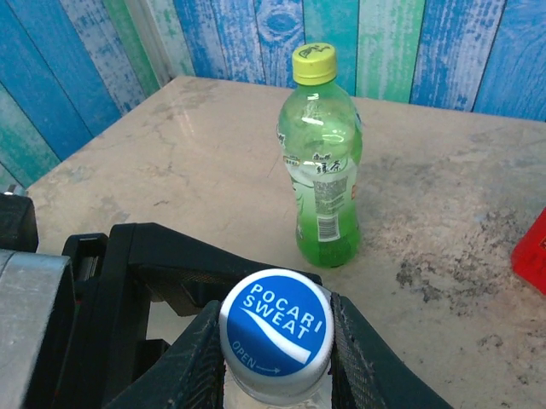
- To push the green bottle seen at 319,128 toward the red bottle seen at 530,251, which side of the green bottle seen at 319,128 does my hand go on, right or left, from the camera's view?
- left
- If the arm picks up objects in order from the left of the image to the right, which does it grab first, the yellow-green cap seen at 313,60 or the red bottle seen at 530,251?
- the yellow-green cap
